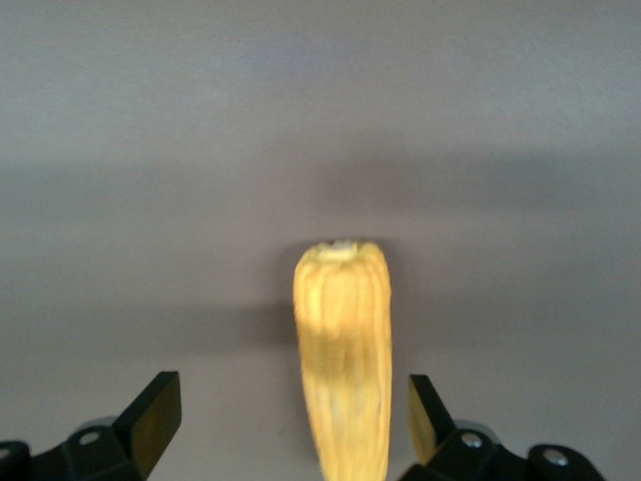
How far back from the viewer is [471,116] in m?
0.20

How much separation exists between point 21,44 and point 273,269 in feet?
0.56

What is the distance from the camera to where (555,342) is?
23.5cm

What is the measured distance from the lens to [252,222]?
21.6 centimetres

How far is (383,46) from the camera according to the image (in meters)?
0.19

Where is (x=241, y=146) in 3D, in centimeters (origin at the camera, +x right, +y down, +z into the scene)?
(-4.3, -5.0, 20.5)

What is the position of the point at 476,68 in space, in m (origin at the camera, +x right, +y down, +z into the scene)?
(0.077, -0.087, 0.193)

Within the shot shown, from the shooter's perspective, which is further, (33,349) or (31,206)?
(33,349)

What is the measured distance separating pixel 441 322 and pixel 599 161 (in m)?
0.12

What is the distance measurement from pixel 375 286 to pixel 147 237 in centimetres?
13.1

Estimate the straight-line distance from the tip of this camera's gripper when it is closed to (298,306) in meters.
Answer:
0.04

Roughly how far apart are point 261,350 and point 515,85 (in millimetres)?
204

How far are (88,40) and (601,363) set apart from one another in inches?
13.48

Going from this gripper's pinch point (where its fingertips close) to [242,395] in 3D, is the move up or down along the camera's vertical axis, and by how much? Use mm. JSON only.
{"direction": "down", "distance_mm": 38}

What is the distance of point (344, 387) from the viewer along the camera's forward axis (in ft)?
0.63

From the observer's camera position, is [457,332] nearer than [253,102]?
No

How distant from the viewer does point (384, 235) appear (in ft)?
0.71

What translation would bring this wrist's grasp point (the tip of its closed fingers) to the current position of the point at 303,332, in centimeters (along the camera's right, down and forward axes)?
(0.1, -1.5, 2.9)

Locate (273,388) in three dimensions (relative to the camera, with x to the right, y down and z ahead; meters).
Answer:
(-0.031, 0.093, 0.246)

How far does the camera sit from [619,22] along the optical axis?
7.38 inches

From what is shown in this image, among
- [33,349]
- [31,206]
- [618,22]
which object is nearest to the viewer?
[618,22]

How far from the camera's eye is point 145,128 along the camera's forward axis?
202 mm

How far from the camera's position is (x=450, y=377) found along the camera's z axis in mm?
242

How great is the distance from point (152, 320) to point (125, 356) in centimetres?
3.2

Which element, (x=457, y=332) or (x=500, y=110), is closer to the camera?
(x=500, y=110)

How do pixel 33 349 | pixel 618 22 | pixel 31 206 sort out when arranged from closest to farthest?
pixel 618 22, pixel 31 206, pixel 33 349

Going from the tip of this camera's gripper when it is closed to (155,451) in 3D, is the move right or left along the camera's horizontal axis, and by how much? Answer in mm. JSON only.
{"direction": "left", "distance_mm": 44}
